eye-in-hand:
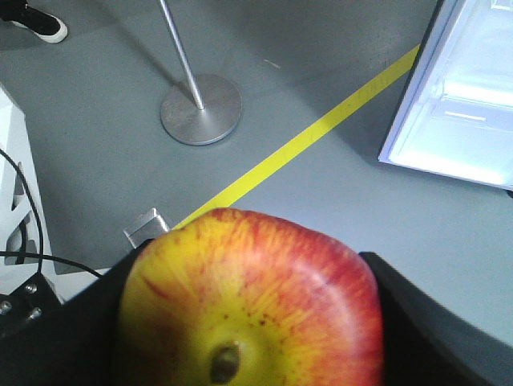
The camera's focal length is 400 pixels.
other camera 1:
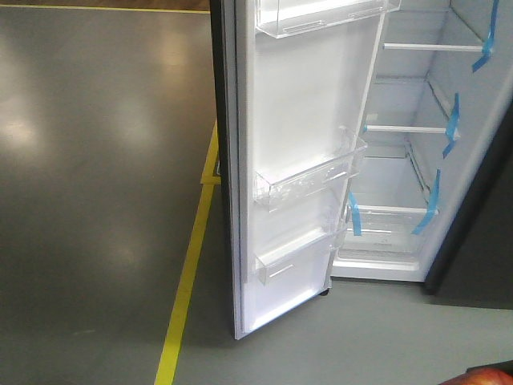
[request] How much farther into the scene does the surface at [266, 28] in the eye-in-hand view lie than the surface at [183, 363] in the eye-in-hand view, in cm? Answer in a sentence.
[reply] Seen from the camera, the surface at [266, 28] in the eye-in-hand view lies further off than the surface at [183, 363] in the eye-in-hand view by about 143.1 cm.
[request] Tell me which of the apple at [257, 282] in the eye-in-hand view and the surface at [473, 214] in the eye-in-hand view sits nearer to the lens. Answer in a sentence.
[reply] When the apple at [257, 282] in the eye-in-hand view and the surface at [473, 214] in the eye-in-hand view are compared by distance to the camera, the closer is the apple at [257, 282] in the eye-in-hand view.
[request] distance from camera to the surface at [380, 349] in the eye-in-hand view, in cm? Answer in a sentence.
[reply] The photo places the surface at [380, 349] in the eye-in-hand view at a depth of 9.2 cm.
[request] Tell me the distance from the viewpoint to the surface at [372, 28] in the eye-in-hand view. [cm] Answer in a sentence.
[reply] The surface at [372, 28] in the eye-in-hand view sits 146.8 cm from the camera.
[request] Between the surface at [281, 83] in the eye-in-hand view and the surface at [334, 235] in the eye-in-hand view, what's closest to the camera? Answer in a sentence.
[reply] Of the surface at [281, 83] in the eye-in-hand view and the surface at [334, 235] in the eye-in-hand view, the lower depth value goes to the surface at [334, 235] in the eye-in-hand view.
